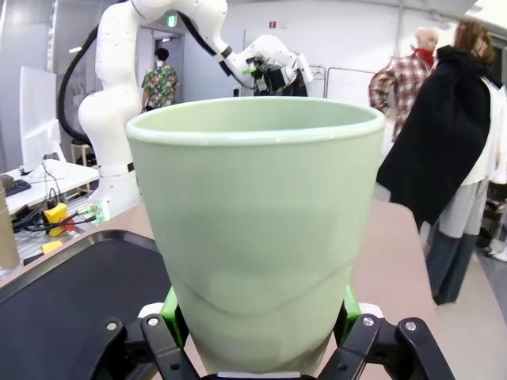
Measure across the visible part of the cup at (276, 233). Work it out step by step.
True size ≈ 6.2 cm
Edge pixels: (155, 237), (362, 231)
Size in the image = √((362 − 155)² + (237 − 231)²) = 207 px
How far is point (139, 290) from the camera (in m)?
0.35
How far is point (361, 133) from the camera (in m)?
0.06
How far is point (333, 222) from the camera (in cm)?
7.0
